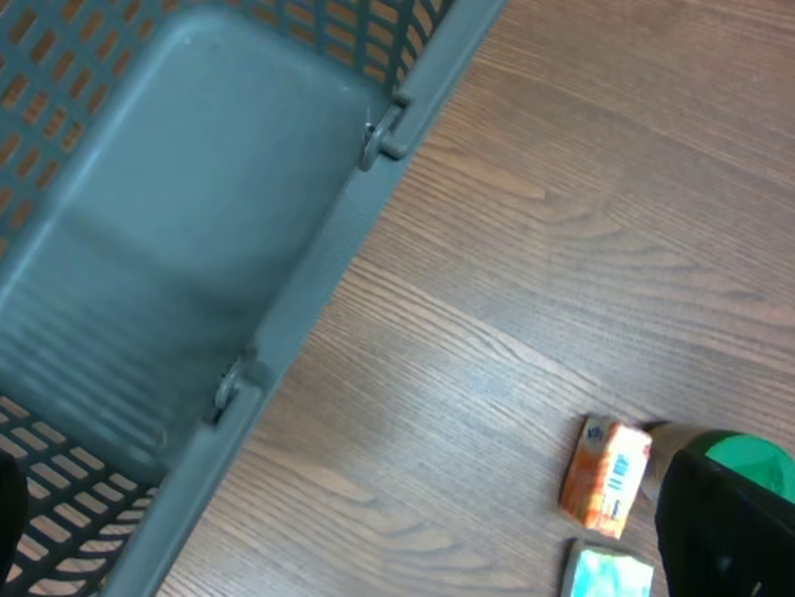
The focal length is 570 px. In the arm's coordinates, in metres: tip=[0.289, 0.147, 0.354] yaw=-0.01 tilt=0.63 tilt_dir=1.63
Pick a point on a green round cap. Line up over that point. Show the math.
Green round cap: at (745, 452)
Where the gripper would land: (344, 406)
Gap right in the picture ≈ 0.251 m
Gap up in the picture ≈ -0.021 m
Picture right, in the arm's axes = (cos(yaw), sin(yaw)) = (cos(-0.01), sin(-0.01)) = (1.000, -0.010)
Picture up, in the arm's axes = (-sin(yaw), cos(yaw)) = (0.010, 1.000)
Move = gap right · picture right + gap up · picture up = 0.251 · (1.000, -0.010) + (-0.021) · (0.010, 1.000) = (0.251, -0.024) m
Target = tip + move = (0.289, 0.147) + (0.251, -0.024) = (0.540, 0.123) m
Distance to move = √(0.251² + (-0.024)²) = 0.252 m
Lined up already (within 0.02 m)? 0.252 ≥ 0.02, so no
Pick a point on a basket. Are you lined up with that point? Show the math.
Basket: at (89, 155)
Where the gripper would land: (344, 406)
Gap right in the picture ≈ -0.212 m
Gap up in the picture ≈ 0.201 m
Picture right, in the arm's axes = (cos(yaw), sin(yaw)) = (cos(-0.01), sin(-0.01)) = (1.000, -0.010)
Picture up, in the arm's axes = (-sin(yaw), cos(yaw)) = (0.010, 1.000)
Move = gap right · picture right + gap up · picture up = -0.212 · (1.000, -0.010) + 0.201 · (0.010, 1.000) = (-0.210, 0.203) m
Target = tip + move = (0.289, 0.147) + (-0.210, 0.203) = (0.079, 0.350) m
Distance to move = √((-0.210)² + 0.203²) = 0.292 m
Lined up (within 0.02 m)? 0.292 ≥ 0.02, so no
